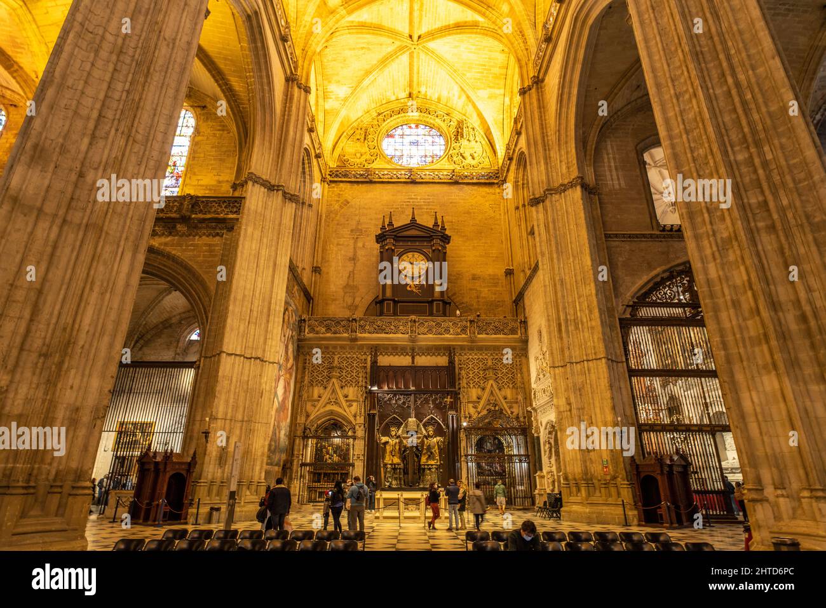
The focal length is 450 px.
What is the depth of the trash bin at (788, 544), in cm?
449.6
